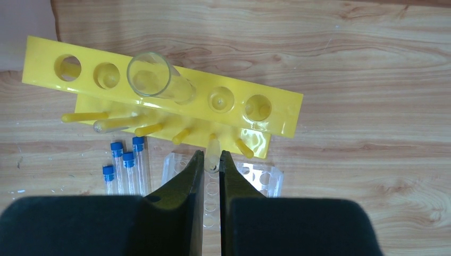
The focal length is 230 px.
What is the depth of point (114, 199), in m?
0.034
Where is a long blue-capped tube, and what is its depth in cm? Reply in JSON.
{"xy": [141, 157], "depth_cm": 27.9}
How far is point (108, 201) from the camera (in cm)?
3.3
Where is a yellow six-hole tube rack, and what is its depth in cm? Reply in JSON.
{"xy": [260, 113], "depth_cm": 19.2}
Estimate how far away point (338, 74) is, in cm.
28.1
